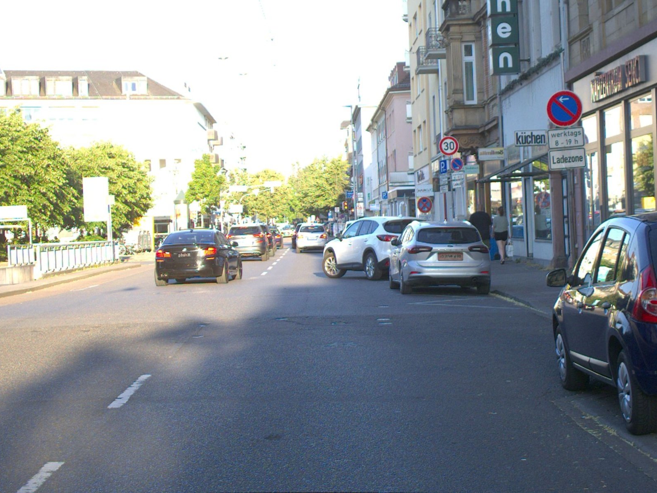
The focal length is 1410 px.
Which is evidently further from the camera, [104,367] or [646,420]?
[104,367]

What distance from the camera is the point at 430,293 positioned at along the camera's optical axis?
28707mm

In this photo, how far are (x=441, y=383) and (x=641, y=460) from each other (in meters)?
3.94

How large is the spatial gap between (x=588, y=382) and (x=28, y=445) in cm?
494

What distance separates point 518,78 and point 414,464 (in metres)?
35.6

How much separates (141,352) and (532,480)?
872 centimetres

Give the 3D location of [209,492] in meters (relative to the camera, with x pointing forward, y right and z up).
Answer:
(7.90, -0.67, -1.37)

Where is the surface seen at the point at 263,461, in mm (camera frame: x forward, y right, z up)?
(9020, -415, -1367)

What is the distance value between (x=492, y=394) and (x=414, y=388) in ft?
2.50

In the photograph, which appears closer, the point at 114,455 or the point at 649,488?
the point at 649,488

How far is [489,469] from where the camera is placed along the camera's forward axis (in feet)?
28.8

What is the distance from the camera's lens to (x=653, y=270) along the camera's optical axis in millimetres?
9652

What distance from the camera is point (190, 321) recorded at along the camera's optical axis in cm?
2170

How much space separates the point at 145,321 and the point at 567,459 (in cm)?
1366

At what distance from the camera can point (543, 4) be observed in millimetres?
38295

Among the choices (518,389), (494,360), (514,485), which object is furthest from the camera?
(494,360)

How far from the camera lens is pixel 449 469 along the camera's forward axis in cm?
878

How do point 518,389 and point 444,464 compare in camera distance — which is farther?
point 518,389

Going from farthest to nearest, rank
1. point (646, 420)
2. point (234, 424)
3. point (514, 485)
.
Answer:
point (234, 424) → point (646, 420) → point (514, 485)

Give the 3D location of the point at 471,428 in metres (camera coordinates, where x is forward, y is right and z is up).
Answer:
(10.38, 1.05, -1.33)

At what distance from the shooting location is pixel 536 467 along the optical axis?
347 inches

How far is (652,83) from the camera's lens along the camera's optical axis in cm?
2551

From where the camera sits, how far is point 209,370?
560 inches
